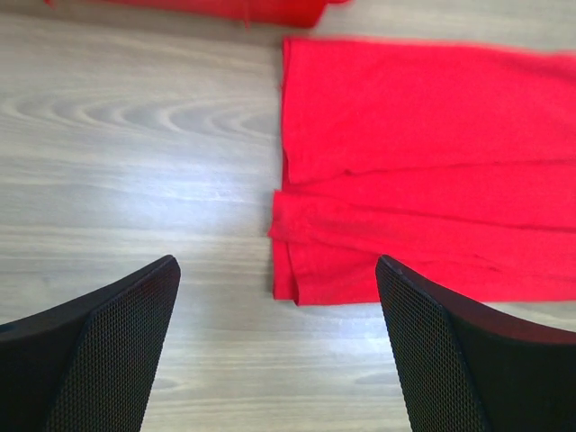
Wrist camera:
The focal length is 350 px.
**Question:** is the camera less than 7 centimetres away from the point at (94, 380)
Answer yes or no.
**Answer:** No

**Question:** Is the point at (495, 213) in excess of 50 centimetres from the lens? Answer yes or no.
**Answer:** No

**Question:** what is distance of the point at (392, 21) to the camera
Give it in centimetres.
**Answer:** The point at (392, 21) sits about 30.5 centimetres away.

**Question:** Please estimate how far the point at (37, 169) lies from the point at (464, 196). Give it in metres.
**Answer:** They're about 0.350 metres apart.

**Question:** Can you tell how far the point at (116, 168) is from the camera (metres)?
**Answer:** Looks like 0.274 metres.

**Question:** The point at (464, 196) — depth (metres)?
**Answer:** Estimated at 0.310 metres.

